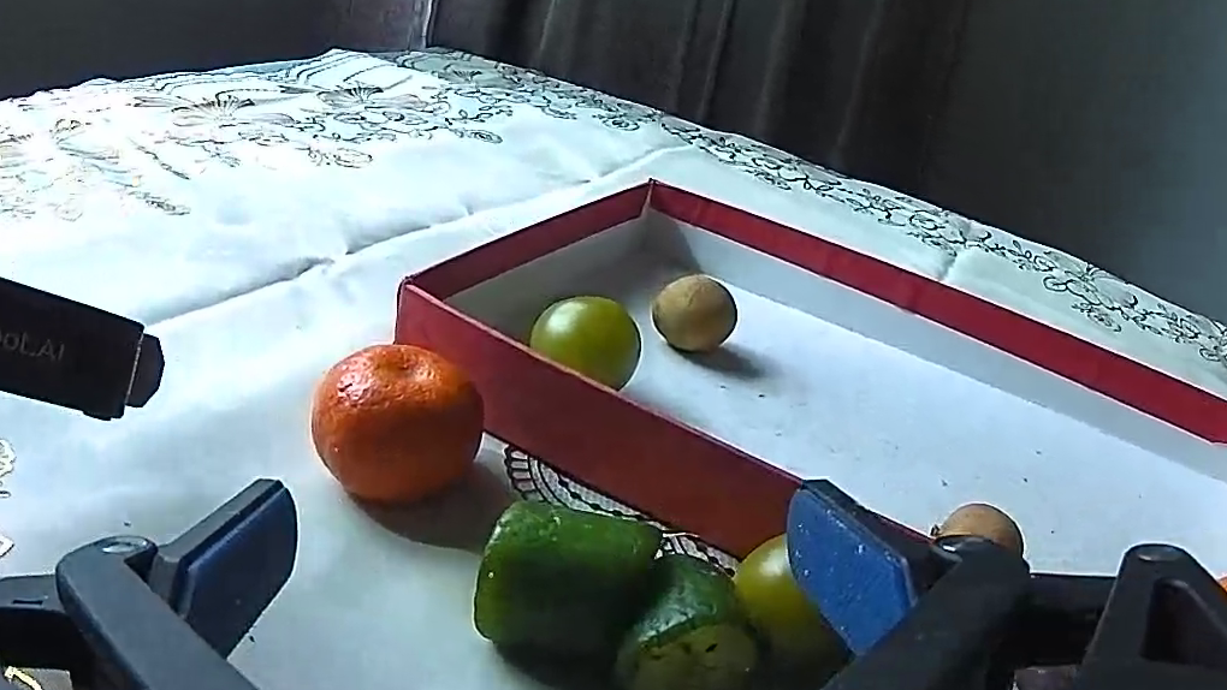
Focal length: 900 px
(1) Spin the picture a full turn in its own plane. Which side of the green tomato at [587, 337] is the orange at [393, 418] on then, left or right?
Solution: Left.
(2) If this picture were projected onto a translucent screen, which side would the orange at [393, 418] be on for someone watching from behind it: right or left?
Solution: Right.
